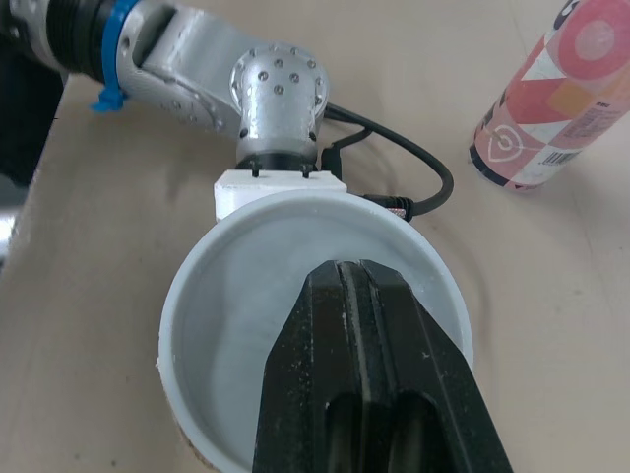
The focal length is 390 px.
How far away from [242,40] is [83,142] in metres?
0.132

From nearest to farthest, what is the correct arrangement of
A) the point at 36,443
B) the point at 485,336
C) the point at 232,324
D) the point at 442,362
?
the point at 442,362 < the point at 232,324 < the point at 36,443 < the point at 485,336

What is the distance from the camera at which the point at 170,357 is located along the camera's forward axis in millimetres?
76

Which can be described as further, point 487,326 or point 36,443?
point 487,326

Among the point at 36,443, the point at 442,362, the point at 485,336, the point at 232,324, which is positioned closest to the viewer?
the point at 442,362

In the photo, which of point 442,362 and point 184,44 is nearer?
point 442,362

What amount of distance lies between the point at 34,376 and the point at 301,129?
0.189 metres

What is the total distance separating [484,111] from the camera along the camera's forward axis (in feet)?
1.023

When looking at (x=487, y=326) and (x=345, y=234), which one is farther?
(x=487, y=326)

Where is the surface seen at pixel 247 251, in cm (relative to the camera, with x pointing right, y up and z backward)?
(-1.7, -0.3, -9.4)

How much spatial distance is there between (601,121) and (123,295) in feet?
0.955

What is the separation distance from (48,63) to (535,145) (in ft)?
0.984

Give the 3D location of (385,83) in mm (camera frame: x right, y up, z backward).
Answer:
(56, 124, -310)

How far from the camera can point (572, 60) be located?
0.201 metres

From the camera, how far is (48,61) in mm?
221

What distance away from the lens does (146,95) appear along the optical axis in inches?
8.64

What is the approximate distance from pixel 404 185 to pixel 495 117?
7.6cm

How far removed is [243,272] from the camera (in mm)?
94

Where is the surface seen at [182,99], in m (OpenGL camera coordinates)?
(-0.074, 0.077, -0.214)

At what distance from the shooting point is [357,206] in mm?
92

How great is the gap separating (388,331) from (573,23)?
0.712 feet

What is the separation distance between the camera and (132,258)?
0.230 metres

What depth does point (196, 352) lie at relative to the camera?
8.5 centimetres
